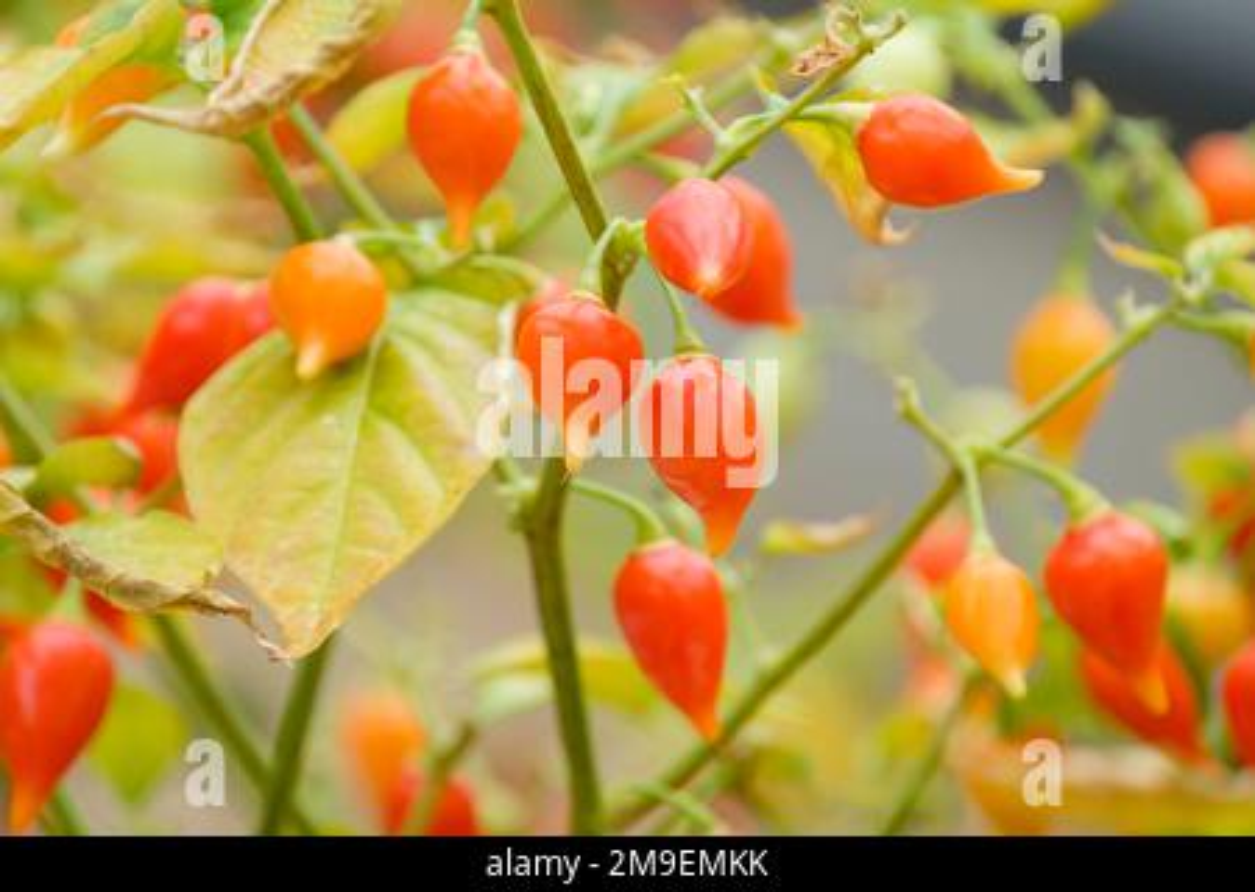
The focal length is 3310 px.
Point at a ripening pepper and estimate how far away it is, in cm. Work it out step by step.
Pixel: (464, 132)
Edges: (464, 48), (464, 246)
Apparent size = 246 − 48 = 198 px
Actual size ≈ 2.5 cm
Depth = focal length × actual size / apparent size = 3310 × 2.5 / 198 = 41.8 cm
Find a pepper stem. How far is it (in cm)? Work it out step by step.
Pixel: (1055, 480)
Edges: (983, 447), (1105, 508)
Apparent size = √((1105 − 983)² + (508 − 447)²) = 136 px
Actual size ≈ 1.9 cm
Depth = focal length × actual size / apparent size = 3310 × 1.9 / 136 = 46.2 cm
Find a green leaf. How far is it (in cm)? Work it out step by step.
Pixel: (338, 458)
Edges: (230, 567), (492, 308)
Apparent size = √((492 − 230)² + (567 − 308)²) = 368 px
Actual size ≈ 4.7 cm
Depth = focal length × actual size / apparent size = 3310 × 4.7 / 368 = 42.3 cm
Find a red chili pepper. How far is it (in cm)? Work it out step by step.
Pixel: (704, 441)
Edges: (681, 358), (729, 547)
Apparent size = √((729 − 681)² + (547 − 358)²) = 195 px
Actual size ≈ 2.3 cm
Depth = focal length × actual size / apparent size = 3310 × 2.3 / 195 = 39.0 cm
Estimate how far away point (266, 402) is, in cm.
43.3
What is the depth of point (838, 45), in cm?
39.1
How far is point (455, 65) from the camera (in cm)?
41.4
